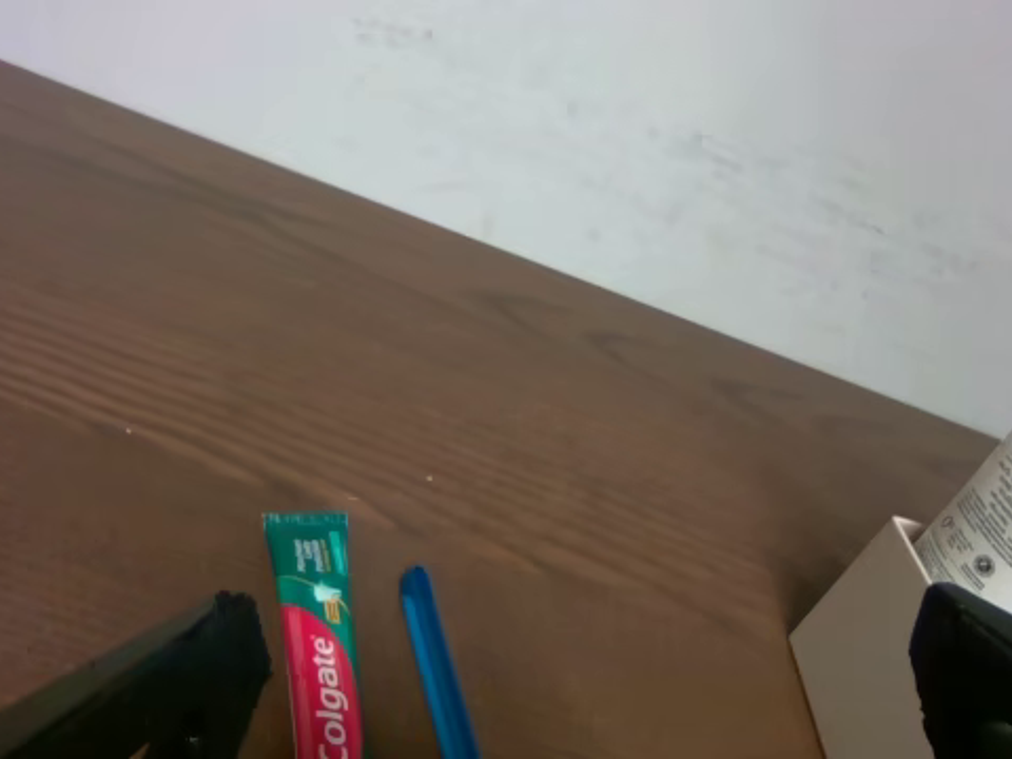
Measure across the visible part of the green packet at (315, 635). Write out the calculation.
Real size: about 2.3 cm
Edge pixels: (284, 638), (354, 633)
Apparent size = sqrt((354 - 284)^2 + (638 - 633)^2) = 70 px
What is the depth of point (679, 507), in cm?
40.6
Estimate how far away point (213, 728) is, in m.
0.083
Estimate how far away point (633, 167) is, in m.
0.559
